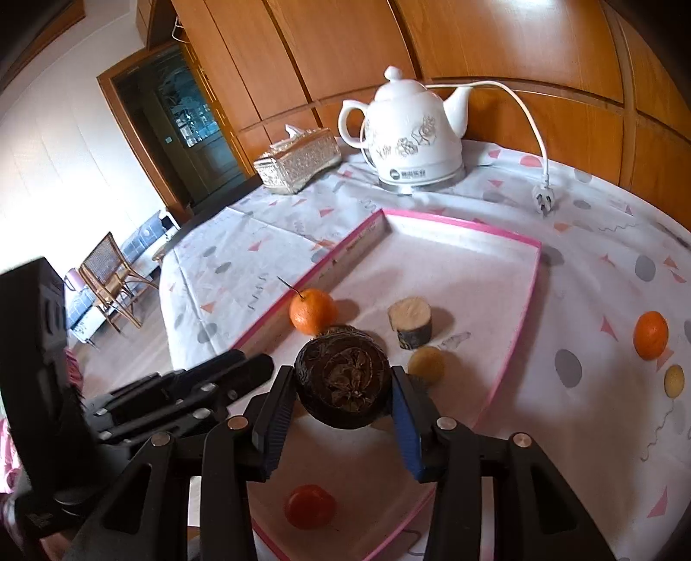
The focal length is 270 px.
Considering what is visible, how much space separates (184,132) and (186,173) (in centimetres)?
72.7

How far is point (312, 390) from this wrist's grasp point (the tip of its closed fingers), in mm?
30

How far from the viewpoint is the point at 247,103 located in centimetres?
82.2

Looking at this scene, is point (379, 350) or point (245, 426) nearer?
point (245, 426)

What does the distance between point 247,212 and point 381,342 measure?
476mm

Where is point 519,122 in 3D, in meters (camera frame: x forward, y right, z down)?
(0.279, 0.289, -0.287)

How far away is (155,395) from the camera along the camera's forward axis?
128 millimetres

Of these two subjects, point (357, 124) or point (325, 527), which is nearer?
point (325, 527)

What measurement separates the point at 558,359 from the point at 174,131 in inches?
182.03

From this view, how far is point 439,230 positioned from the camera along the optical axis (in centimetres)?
25.8

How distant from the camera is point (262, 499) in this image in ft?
0.468

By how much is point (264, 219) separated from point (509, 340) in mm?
455

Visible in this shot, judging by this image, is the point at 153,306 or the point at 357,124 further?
the point at 153,306

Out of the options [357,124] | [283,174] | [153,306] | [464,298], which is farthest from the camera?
[153,306]

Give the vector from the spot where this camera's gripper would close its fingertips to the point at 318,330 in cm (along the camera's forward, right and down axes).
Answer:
(8.8, -1.9, -1.2)

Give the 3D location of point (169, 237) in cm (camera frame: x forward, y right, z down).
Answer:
(175.1, -134.3, -50.5)

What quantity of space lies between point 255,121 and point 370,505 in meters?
1.228

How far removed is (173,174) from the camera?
3085mm

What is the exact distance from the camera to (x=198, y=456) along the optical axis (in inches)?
2.43

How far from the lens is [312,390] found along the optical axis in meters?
0.102

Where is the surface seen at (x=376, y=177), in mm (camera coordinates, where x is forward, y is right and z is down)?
(444, 68, -226)

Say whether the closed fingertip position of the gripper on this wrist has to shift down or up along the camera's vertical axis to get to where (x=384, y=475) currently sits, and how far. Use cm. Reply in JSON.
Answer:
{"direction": "down", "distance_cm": 7.0}

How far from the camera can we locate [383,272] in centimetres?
26.1

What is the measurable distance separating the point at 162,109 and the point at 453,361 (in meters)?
4.715

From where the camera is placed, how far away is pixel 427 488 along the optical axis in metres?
0.121

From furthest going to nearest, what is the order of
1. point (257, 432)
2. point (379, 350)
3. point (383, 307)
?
point (383, 307)
point (379, 350)
point (257, 432)

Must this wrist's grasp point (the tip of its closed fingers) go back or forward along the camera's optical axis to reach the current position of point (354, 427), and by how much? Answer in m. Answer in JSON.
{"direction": "back", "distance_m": 0.029}
